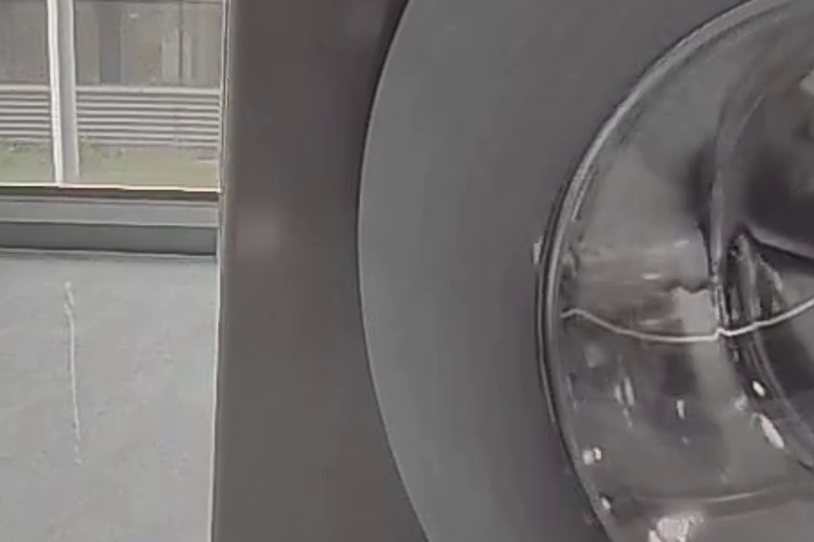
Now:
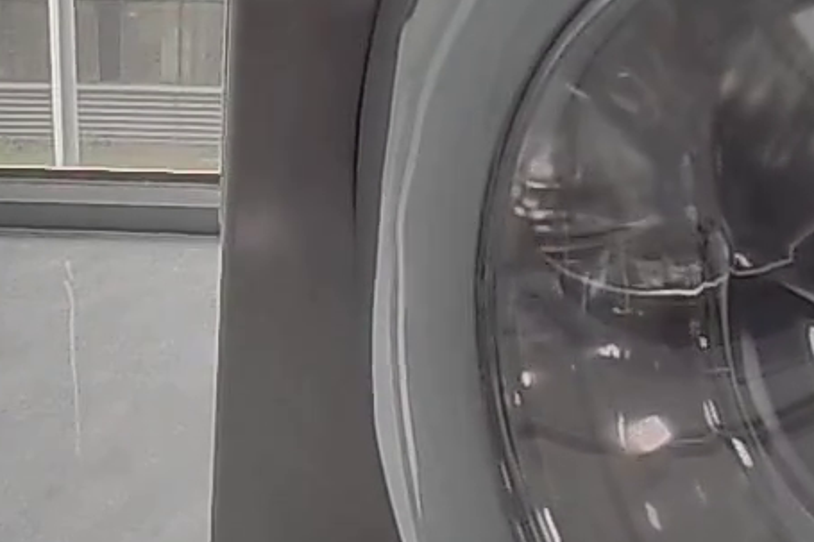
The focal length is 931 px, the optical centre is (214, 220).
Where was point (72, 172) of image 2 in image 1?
[68, 188]
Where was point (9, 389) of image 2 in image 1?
[2, 422]
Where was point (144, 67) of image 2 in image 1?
[144, 69]
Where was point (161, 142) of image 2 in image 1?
[162, 147]
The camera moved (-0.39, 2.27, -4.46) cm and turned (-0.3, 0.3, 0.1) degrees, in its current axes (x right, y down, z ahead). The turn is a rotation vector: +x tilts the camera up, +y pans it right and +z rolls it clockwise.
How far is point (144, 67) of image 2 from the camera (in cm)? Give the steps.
Match in image 1: (144, 69)
Lens distortion: small
Without the rotation = (144, 69) rotated by (0.3, -0.3, -0.1) degrees = (139, 64)
Shift in x = 139 - 144 = -5 px, too small to triangulate
Estimated depth ≈ 125.3 cm
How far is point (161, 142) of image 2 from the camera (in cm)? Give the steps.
Match in image 1: (162, 147)
Lens distortion: small
Without the rotation = (162, 147) rotated by (0.3, -0.3, -0.1) degrees = (157, 142)
Shift in x = 157 - 161 = -4 px, too small to triangulate
Estimated depth ≈ 130.9 cm
